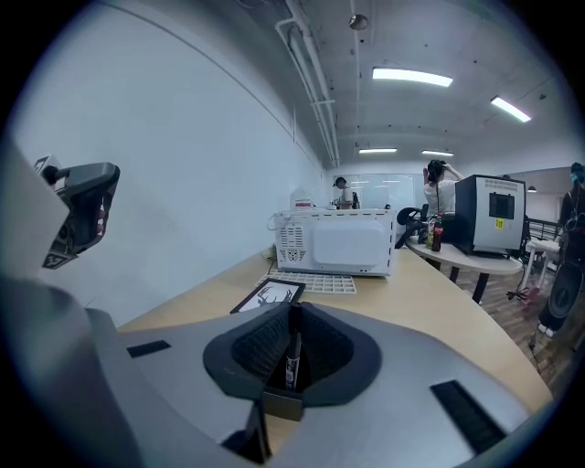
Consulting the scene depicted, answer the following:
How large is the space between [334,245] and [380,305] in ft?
0.790

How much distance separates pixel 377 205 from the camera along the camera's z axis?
15.768ft

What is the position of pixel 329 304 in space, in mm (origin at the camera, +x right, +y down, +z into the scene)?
(101, 202, 367)

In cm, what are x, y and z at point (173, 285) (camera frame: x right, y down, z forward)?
(-56.4, 23.7, 49.9)

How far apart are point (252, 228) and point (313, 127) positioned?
3653 mm

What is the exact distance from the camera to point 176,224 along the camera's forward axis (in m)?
0.532

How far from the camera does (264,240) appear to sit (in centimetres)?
127.6

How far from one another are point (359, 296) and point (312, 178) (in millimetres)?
3111

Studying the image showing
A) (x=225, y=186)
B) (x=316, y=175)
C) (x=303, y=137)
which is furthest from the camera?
(x=316, y=175)

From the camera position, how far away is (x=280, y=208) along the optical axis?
5.169 feet

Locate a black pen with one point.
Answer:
(293,357)

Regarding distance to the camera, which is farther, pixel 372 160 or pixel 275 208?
pixel 372 160

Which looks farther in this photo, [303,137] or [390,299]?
[303,137]

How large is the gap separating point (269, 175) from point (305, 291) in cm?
121.7

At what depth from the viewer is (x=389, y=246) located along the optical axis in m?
0.425

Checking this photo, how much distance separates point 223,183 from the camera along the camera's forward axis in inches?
31.40

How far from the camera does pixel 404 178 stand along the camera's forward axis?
4273 mm

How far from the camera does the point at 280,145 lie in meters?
1.528
